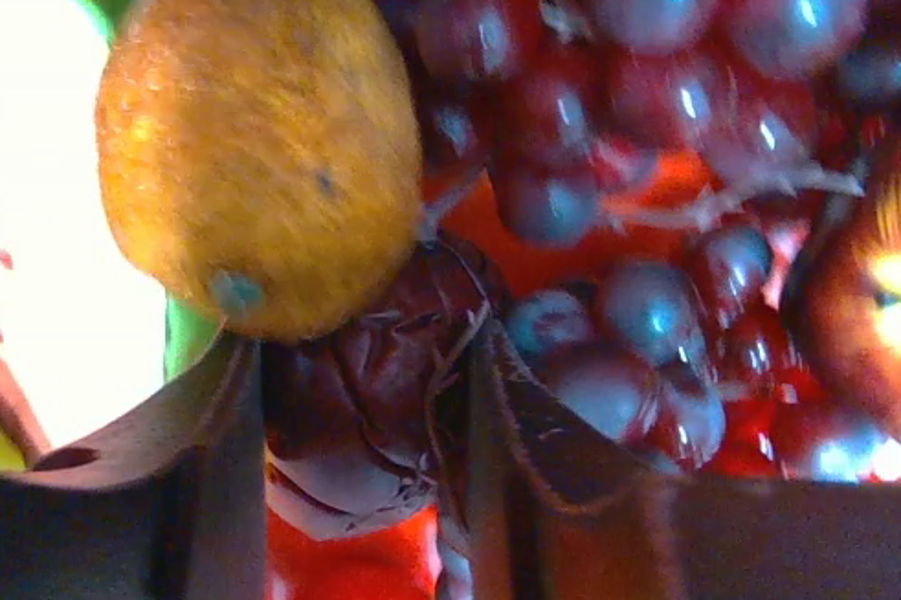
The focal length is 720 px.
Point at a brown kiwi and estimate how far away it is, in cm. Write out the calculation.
Location: (259, 140)
Endpoints: (98, 150), (419, 134)
Size in the image = sqrt((419 - 98)^2 + (150 - 134)^2) = 321 px
Physical size ≈ 5.0 cm
Distance = focal length * physical size / size in the image = 720 * 5.0 / 321 = 11.2 cm
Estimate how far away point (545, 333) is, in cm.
14.5
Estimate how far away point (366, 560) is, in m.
0.223
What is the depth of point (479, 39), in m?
0.116
